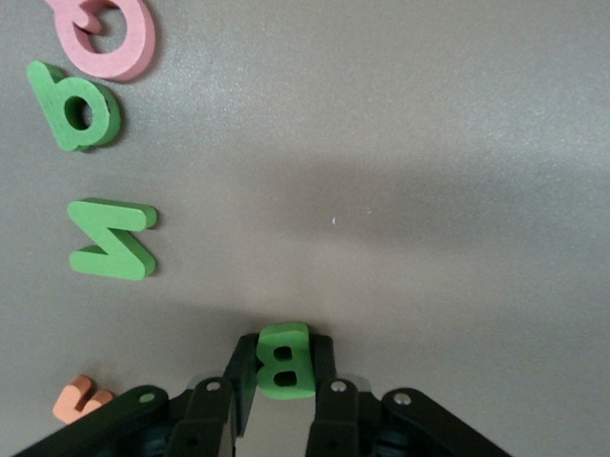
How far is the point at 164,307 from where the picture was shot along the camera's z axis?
0.159 metres

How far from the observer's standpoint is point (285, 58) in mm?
132

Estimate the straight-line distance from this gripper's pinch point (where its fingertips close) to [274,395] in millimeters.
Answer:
13

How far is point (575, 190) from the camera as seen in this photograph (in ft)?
0.451

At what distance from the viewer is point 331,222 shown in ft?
0.478

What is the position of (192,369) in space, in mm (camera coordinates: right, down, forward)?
(-52, 62, 166)

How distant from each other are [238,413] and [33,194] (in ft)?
0.396

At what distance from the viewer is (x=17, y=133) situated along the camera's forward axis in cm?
14.5

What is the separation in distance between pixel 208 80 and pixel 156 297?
0.092 metres

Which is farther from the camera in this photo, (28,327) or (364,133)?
(28,327)

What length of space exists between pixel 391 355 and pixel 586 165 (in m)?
0.105

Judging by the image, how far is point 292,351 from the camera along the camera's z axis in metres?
0.150

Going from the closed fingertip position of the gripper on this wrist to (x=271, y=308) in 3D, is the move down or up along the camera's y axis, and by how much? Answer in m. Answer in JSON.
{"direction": "up", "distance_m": 0.030}

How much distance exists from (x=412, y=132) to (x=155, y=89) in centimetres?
9.7

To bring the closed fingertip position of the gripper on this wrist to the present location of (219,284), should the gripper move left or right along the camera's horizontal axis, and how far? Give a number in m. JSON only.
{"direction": "left", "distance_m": 0.027}

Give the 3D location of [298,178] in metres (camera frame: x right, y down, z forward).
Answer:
(-0.004, -0.021, 0.142)

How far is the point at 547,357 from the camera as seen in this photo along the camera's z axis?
0.154 m

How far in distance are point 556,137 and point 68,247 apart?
19.8cm

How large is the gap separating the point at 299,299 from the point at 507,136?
0.101 meters

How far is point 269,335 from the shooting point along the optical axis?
14.9 centimetres

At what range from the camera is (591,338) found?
0.496 ft

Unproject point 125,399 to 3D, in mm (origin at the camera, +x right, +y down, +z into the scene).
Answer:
(-54, 50, 109)

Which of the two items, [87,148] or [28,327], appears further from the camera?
[28,327]

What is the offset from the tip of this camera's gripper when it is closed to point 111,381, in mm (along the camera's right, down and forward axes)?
(-81, 7, 6)
